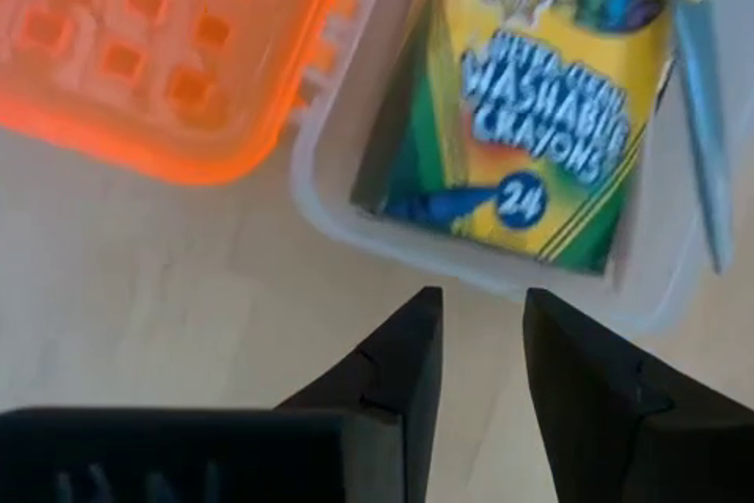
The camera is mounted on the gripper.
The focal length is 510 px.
[request] If the orange lid switched sides relative to the gripper, would it end up on the camera's right?
[reply] Yes.
[request] If the gripper's lateral error is its position minus the orange lid's, with rightward positive in the camera view, is that error negative or positive?
[reply] Positive.
[request] Swinging the camera right or left would put the green-yellow crayon box at (530, 77) farther from the centre of view. Which is it?
[reply] Left.
